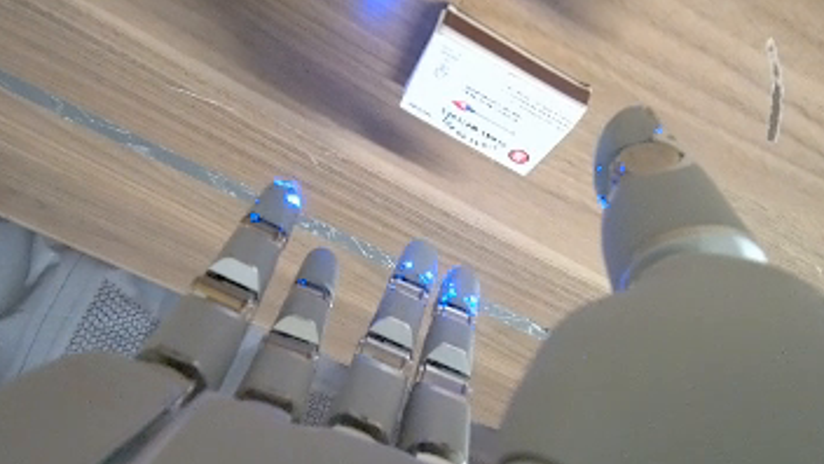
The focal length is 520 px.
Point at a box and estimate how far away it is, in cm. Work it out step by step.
Location: (488, 92)
Endpoints: (422, 54), (561, 137)
Size in the image = √((561 − 422)² + (137 − 54)²) = 162 px
True size ≈ 5.3 cm
Distance from the camera = focal length × true size ÷ size in the image = 520 × 5.3 ÷ 162 = 17.0 cm
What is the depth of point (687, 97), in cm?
16.3
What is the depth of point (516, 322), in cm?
33.9
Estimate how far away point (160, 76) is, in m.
0.23
